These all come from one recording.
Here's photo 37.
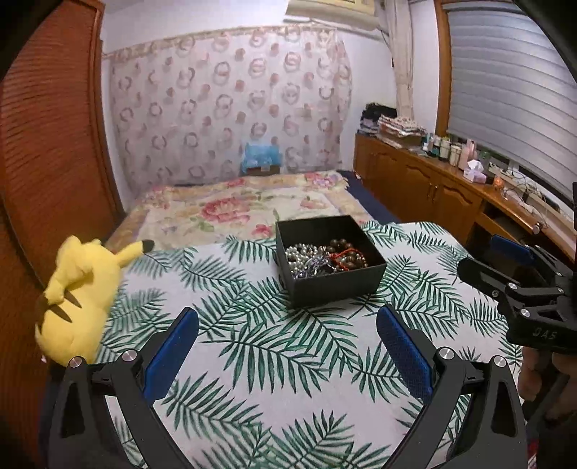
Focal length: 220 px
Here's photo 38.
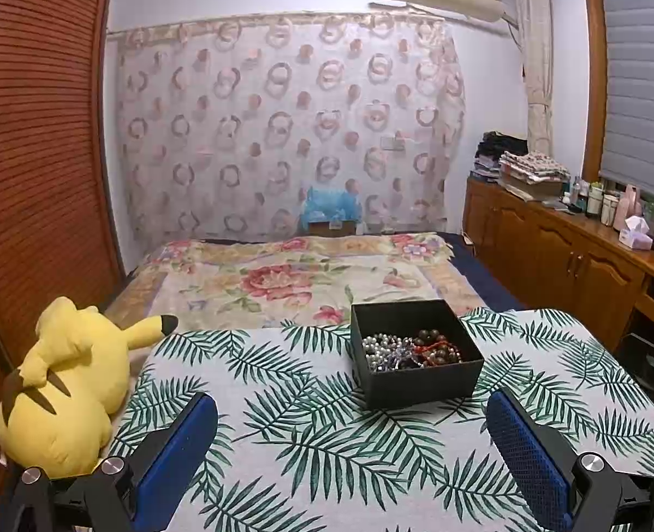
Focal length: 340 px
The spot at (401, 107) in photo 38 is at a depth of 198.8 cm.
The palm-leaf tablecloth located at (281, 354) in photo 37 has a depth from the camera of 23.2 cm.
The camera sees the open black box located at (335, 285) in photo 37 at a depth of 26.9 cm.
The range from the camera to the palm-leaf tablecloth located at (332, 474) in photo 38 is 26.4 cm.
